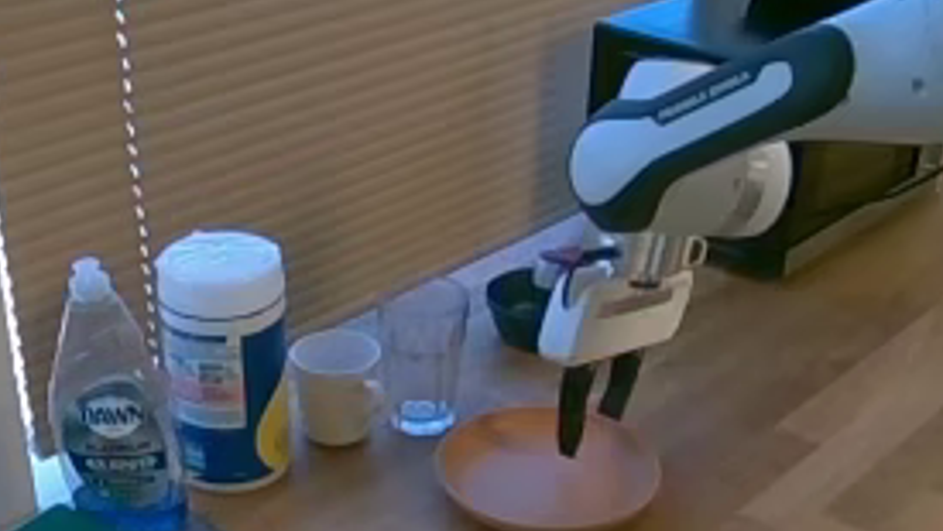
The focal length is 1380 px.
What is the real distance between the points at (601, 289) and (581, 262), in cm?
3.1
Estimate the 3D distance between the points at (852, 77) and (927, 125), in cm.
5.7
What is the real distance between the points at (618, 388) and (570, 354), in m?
0.141
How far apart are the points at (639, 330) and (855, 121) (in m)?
0.356
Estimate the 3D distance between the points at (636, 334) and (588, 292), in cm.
11.1
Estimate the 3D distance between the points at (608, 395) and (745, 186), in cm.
28.0
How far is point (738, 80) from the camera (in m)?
0.923
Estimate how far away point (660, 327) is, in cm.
124.3
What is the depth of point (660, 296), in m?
1.227
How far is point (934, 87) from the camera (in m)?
0.847
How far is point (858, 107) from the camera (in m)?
0.875
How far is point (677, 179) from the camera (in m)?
0.982
